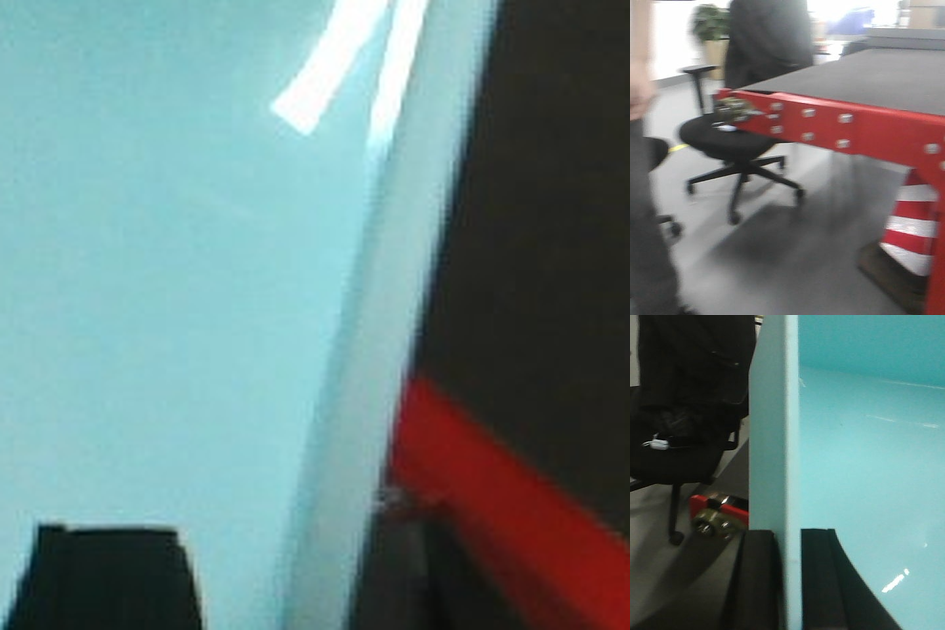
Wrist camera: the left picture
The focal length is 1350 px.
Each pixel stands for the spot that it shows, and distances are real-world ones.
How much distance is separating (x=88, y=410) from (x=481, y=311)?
0.364 meters

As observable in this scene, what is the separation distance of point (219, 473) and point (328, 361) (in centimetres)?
2.1

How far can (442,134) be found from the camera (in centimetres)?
11.7

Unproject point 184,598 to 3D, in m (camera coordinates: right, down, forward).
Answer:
(-0.009, 0.020, 0.094)

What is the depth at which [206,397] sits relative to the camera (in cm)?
18.6

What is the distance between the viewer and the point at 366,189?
18.7cm

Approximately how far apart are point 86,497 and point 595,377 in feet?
1.149

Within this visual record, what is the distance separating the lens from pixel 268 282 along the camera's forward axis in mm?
188

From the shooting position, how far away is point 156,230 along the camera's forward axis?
19.0 cm

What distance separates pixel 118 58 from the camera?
7.63 inches

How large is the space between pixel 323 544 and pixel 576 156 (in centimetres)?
49.6

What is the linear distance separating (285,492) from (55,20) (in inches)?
3.01

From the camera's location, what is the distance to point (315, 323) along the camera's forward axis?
0.185m

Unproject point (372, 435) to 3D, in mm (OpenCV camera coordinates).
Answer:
(5, 10, 109)

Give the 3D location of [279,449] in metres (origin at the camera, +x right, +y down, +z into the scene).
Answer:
(-0.005, 0.018, 0.184)

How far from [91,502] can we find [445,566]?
0.092 metres

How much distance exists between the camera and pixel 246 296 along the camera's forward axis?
0.188 meters

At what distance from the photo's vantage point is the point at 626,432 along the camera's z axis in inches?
19.37
